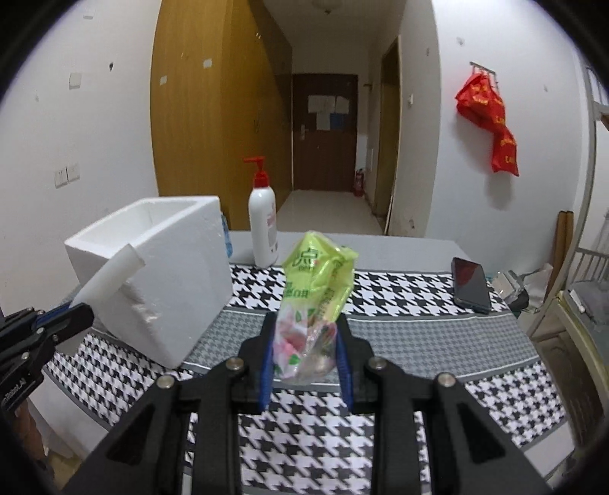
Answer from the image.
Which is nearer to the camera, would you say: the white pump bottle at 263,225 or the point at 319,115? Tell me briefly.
Going with the white pump bottle at 263,225.

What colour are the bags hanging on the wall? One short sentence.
The hanging bags are red.

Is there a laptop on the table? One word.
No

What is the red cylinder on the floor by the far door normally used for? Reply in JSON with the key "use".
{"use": "putting out fires"}

